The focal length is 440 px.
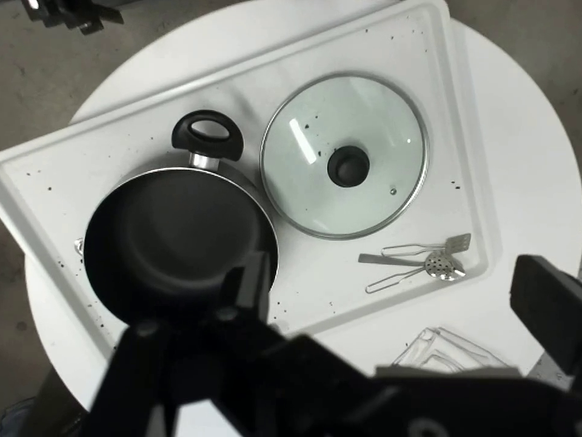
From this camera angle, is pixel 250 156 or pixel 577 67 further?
pixel 577 67

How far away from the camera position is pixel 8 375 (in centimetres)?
166.0

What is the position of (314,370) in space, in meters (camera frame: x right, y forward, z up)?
(0.005, 0.088, -0.030)

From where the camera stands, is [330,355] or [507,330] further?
[507,330]

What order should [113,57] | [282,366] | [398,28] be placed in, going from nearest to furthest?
[282,366] → [398,28] → [113,57]

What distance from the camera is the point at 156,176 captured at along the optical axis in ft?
2.084

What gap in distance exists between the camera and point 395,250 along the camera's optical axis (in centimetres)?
71.5

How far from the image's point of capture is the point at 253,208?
65.4cm

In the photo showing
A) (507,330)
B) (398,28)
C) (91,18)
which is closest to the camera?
(91,18)

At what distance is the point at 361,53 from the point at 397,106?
3.51 inches

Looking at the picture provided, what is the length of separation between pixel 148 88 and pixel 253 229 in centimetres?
24.4

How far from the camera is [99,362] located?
745 mm

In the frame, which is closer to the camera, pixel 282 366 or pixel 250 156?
pixel 282 366

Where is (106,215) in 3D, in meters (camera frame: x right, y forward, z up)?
(-0.247, 0.607, 0.004)

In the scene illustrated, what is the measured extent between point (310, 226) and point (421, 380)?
23.12 inches

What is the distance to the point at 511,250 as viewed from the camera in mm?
731

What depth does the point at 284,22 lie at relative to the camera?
1.899 ft

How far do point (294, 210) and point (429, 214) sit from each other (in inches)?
8.36

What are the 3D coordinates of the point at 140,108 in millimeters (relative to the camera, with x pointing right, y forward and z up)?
(-198, 598, 145)

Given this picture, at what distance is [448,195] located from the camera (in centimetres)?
68.0

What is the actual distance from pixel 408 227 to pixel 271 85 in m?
0.303

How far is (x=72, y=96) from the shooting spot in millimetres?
1321

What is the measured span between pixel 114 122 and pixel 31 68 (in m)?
0.894
